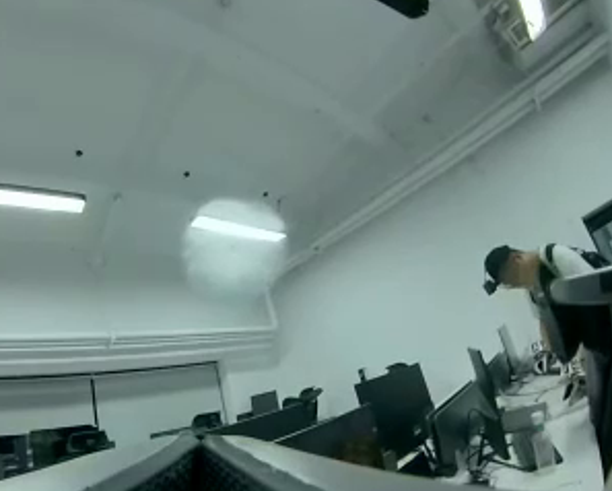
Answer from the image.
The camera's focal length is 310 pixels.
i need the depth for pixel <23, 436>

187 cm

Give me the direct distance from pixel <427, 133> to pixel <454, 128>.

30 cm

For pixel <233, 238> and pixel <454, 128>, which is farther from the camera?

pixel <233, 238>

What distance separates pixel <23, 436> from pixel <172, 221>?

294 cm

